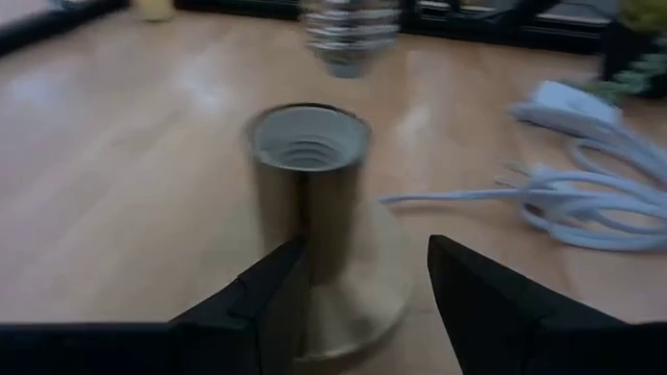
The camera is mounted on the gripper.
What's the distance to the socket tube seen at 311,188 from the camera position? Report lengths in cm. about 10.5 cm
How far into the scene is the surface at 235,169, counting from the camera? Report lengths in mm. about 218 mm
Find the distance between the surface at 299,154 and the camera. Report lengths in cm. about 11.1 cm
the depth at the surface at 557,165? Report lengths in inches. about 9.4 in
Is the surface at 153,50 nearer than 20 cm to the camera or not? no
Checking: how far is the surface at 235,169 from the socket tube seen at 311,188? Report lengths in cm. about 12.7 cm
